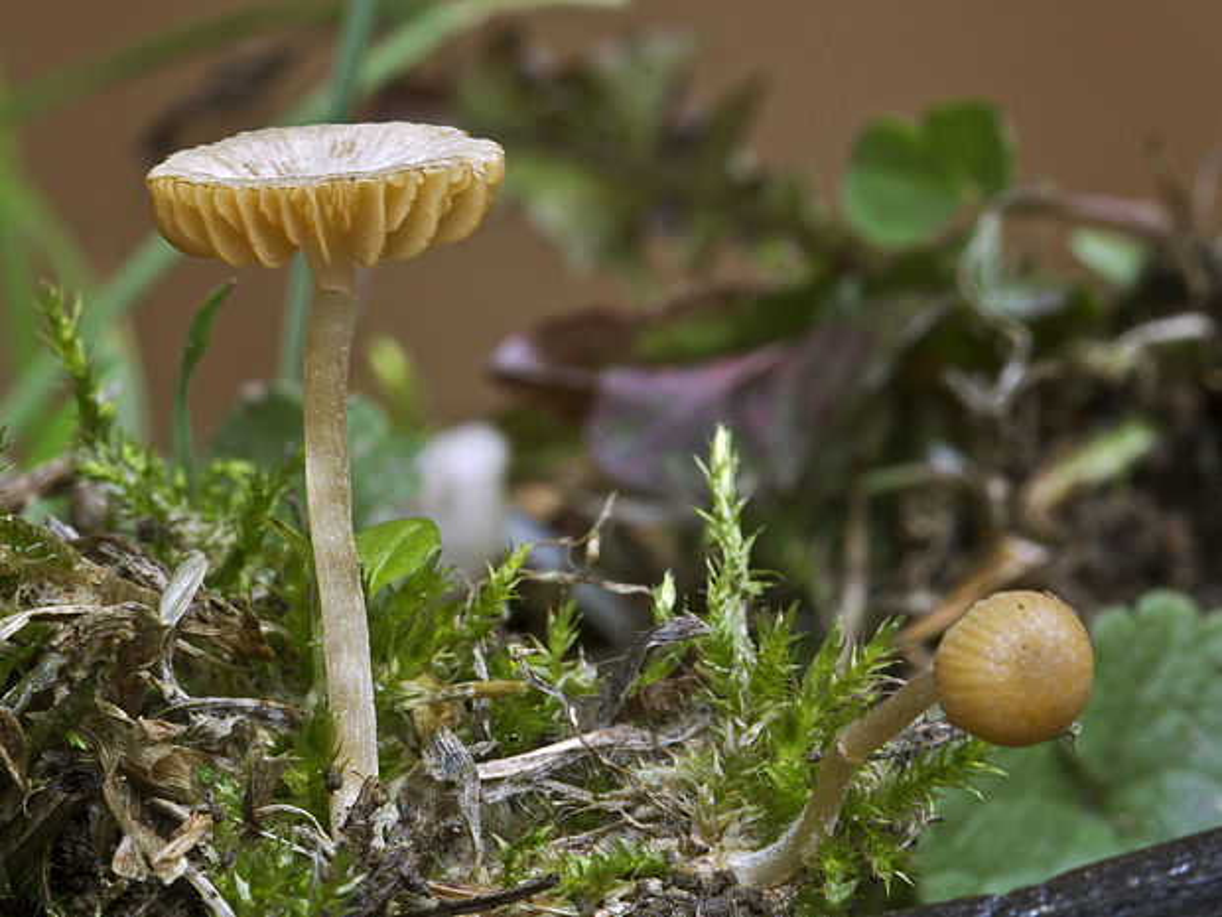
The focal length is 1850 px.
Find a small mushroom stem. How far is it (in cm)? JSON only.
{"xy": [338, 527], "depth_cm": 10.2}
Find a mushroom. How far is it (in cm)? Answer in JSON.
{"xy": [336, 235], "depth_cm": 9.7}
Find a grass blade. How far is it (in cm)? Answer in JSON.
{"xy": [184, 381], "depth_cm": 12.9}
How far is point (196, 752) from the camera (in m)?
0.102
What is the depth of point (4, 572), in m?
0.104
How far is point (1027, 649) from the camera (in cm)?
8.8
